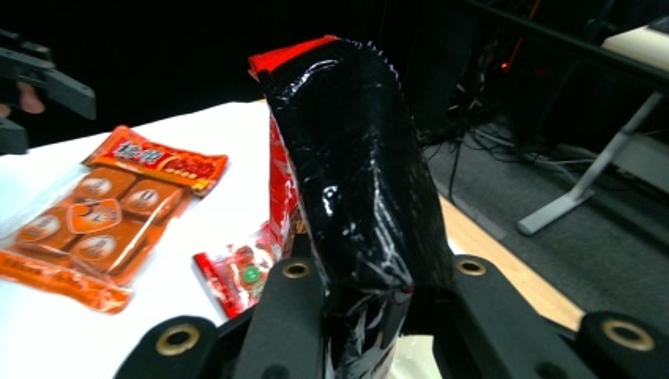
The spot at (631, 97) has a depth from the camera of 1533mm.
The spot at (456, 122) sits 1808mm from the camera.
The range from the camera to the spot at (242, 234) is 431mm.
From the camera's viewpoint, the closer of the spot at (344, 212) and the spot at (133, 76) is the spot at (344, 212).
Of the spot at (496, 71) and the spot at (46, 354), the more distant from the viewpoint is the spot at (496, 71).
